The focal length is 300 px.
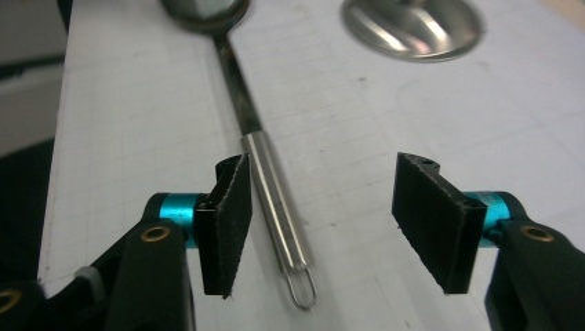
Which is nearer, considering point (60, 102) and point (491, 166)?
point (491, 166)

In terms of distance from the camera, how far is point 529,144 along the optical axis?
0.753ft

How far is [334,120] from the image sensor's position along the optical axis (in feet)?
0.802

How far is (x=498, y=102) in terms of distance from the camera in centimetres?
25.3

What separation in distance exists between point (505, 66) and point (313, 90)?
0.603ft

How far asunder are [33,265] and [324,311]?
0.180 metres

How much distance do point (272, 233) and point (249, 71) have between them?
0.532 feet

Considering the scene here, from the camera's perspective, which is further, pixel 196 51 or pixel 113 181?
pixel 196 51

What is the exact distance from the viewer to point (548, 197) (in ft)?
0.669

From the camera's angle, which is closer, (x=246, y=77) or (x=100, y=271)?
(x=100, y=271)

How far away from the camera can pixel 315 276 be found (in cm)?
17.8

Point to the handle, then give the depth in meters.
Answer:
(276, 200), 0.196 meters

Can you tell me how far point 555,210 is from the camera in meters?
0.199

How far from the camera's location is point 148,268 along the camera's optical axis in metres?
0.057

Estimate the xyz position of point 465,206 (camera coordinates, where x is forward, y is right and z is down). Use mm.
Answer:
(69, 40, 9)

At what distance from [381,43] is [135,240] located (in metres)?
0.293

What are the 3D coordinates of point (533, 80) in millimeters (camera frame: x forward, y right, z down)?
(268, 219, -77)

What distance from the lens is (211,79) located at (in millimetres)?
273
